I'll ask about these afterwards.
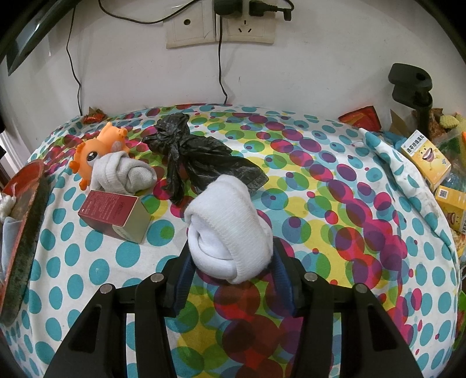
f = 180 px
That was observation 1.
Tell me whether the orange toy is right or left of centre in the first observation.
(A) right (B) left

(B) left

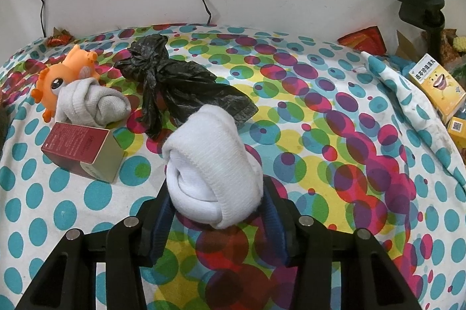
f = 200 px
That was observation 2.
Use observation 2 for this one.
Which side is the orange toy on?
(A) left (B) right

(A) left

